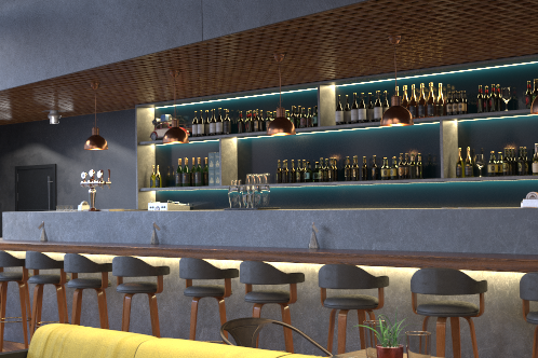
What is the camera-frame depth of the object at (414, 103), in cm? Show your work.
Opposite edges: (412, 83), (415, 118)
Physical span parallel to the image plane ≈ 33.1 cm
Apparent span = √((415 − 412)² + (118 − 83)²) = 35 px
Focal length ≈ 960 px
Depth = focal length × physical span ÷ apparent span = 960 × 33.1 ÷ 35 = 907.9 cm
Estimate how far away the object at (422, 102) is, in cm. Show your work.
Opposite edges: (422, 83), (422, 117)
Physical span parallel to the image plane ≈ 32.9 cm
Apparent span = 117 − 83 = 34 px
Depth = focal length × physical span ÷ apparent span = 960 × 32.9 ÷ 34 = 928.9 cm
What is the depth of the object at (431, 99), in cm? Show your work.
Opposite edges: (432, 83), (430, 117)
Physical span parallel to the image plane ≈ 32.5 cm
Apparent span = √((432 − 430)² + (117 − 83)²) = 34 px
Depth = focal length × physical span ÷ apparent span = 960 × 32.5 ÷ 34 = 917.6 cm
